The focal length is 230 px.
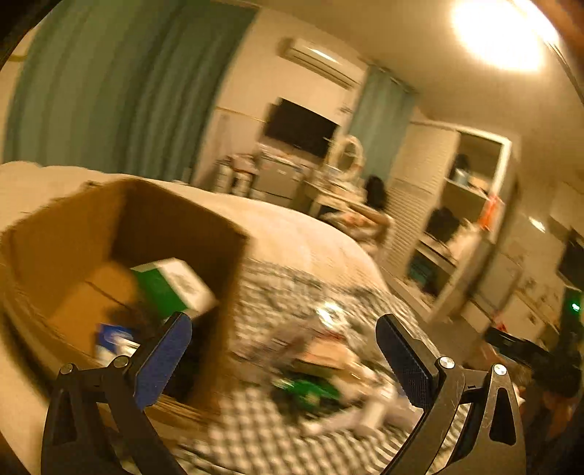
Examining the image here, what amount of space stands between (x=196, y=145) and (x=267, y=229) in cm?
182.1

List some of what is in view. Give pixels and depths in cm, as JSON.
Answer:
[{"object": "green-and-white carton", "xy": [175, 285], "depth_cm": 23.2}, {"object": "open brown cardboard box", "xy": [120, 234], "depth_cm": 29.7}]

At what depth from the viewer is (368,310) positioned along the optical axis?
1.642 feet

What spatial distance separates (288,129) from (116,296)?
2.200 meters

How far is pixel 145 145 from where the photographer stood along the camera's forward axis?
1707 mm

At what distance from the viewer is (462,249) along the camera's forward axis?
1645 mm

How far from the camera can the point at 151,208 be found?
29.4 cm

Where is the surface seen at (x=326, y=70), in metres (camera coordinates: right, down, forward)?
(0.456, -1.888, 1.770)

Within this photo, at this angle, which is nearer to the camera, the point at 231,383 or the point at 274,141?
the point at 231,383

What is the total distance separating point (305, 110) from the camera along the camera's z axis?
195.9cm

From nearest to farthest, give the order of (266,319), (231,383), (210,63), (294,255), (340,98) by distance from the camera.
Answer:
(231,383), (266,319), (294,255), (210,63), (340,98)

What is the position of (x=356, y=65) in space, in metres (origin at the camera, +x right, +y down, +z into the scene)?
(0.831, -2.107, 1.805)

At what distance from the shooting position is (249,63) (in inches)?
63.19

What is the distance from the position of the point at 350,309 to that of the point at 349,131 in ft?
7.624

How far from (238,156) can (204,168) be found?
39.1 centimetres

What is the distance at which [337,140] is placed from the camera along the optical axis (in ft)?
7.230

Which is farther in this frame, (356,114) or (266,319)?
(356,114)

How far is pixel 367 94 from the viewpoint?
6.604 feet
